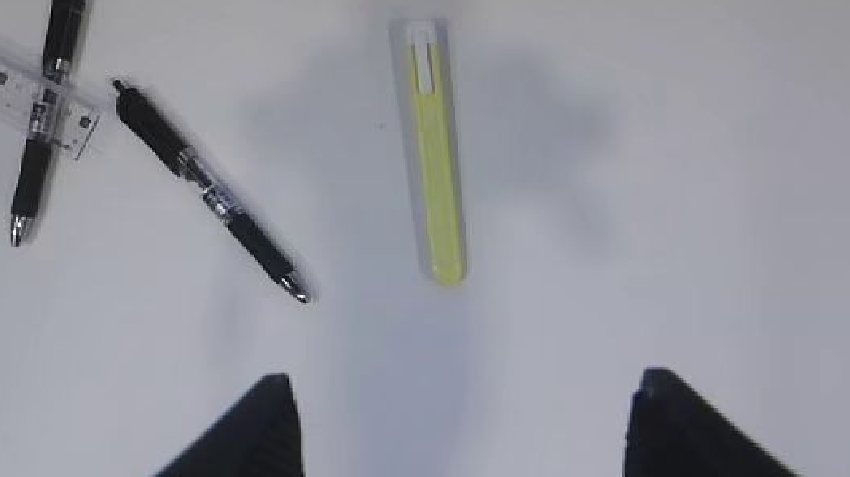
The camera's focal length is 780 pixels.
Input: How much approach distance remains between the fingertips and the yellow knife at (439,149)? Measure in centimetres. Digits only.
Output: 25.7
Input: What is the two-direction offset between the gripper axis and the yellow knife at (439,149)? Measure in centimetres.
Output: left 0.4, then down 4.7
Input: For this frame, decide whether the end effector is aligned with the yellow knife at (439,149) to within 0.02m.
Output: No
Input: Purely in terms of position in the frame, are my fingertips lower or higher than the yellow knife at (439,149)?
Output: Lower
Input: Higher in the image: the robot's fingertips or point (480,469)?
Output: The robot's fingertips
